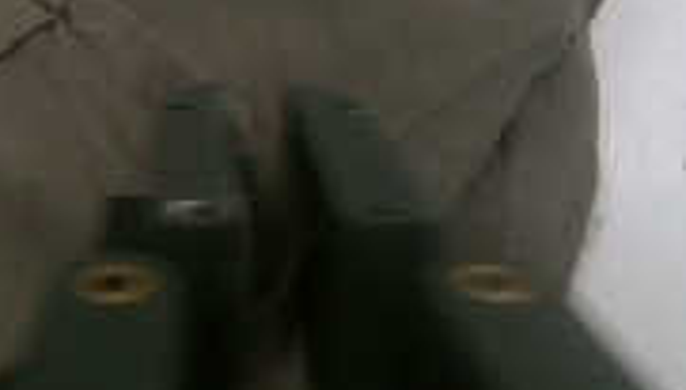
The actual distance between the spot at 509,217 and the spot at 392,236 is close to 4 cm.
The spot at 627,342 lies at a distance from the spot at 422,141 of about 4 cm.
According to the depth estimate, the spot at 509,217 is 11 cm from the camera.
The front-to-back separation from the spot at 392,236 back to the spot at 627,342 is 5 cm.
